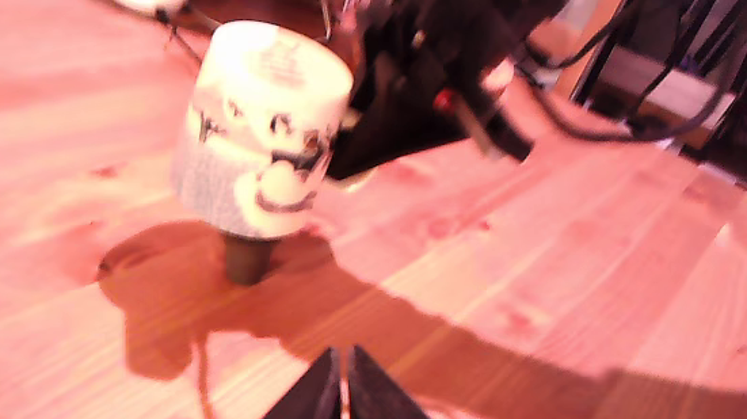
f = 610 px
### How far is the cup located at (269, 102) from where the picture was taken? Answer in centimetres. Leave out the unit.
27.4

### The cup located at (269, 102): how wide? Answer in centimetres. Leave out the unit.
7.4

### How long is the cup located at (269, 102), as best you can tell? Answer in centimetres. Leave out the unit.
11.4

